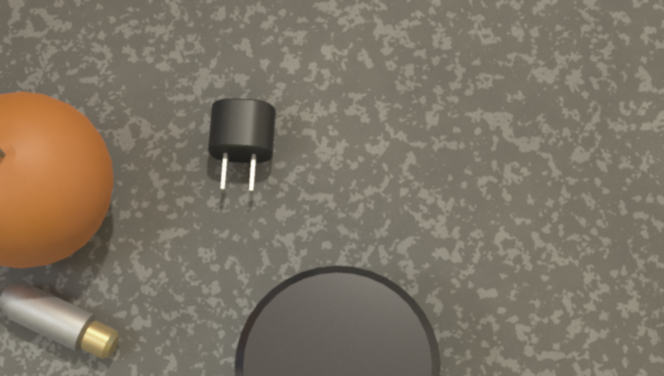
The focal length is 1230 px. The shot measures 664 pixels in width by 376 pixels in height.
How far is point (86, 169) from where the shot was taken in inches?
19.98

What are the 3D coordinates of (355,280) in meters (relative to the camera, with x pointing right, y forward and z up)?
(0.010, 0.514, -0.039)

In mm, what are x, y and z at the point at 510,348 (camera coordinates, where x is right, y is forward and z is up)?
(78, 540, -70)

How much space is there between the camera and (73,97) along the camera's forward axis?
576 mm

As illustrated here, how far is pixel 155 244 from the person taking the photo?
0.555 m

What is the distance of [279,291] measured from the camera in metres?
0.514

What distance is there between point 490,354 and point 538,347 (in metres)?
0.021

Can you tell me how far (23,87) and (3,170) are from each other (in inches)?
3.70

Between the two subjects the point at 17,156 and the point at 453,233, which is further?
the point at 453,233

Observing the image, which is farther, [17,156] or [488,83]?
[488,83]

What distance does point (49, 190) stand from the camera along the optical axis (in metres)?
0.497

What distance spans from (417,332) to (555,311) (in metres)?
0.074

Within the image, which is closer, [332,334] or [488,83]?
[332,334]

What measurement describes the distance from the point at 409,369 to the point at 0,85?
9.26 inches

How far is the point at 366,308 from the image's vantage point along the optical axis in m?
0.510

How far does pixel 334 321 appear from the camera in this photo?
1.670 ft

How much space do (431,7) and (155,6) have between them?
131 mm

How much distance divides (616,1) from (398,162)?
0.131 metres

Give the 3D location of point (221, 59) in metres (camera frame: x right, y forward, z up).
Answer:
(-0.052, 0.580, 0.060)

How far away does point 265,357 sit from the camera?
0.505 metres

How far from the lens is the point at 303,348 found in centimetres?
50.6
